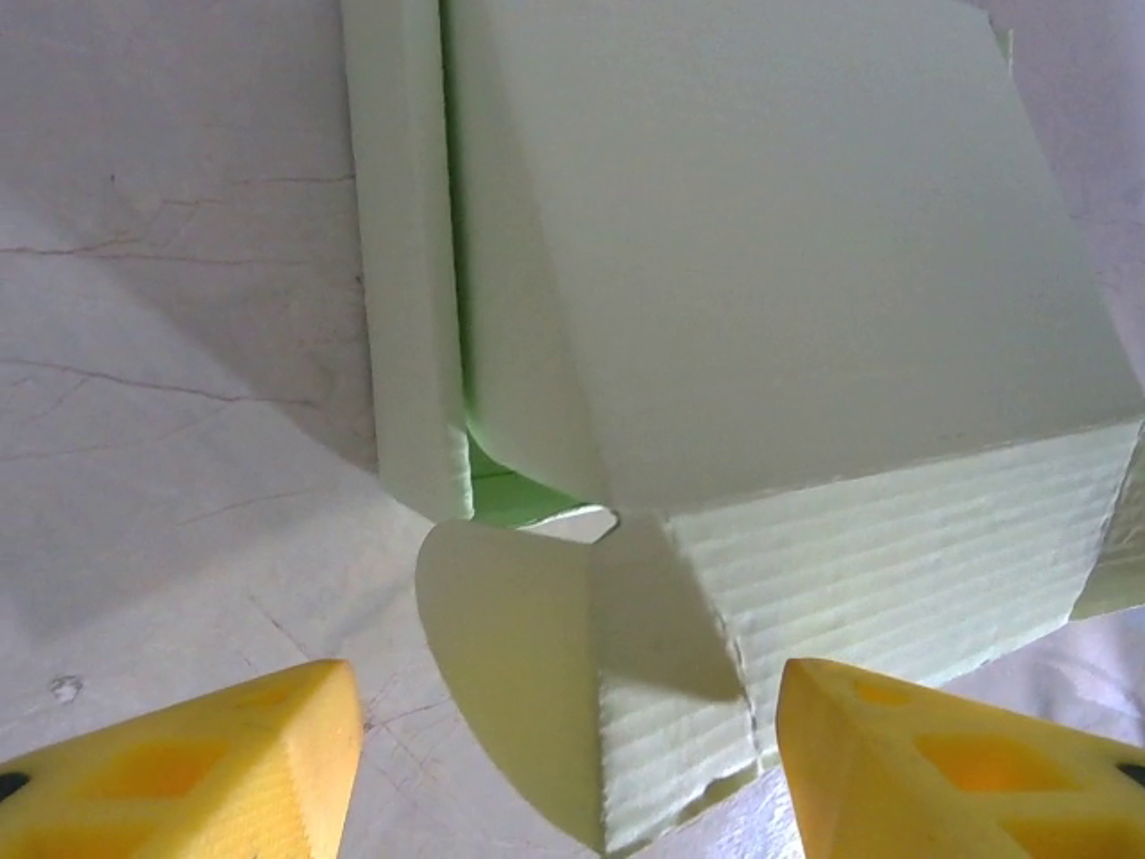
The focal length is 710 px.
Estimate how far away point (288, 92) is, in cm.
12.9
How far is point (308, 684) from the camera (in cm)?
8.1
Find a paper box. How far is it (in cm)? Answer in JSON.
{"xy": [737, 267], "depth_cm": 9.0}
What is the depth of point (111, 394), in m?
0.118
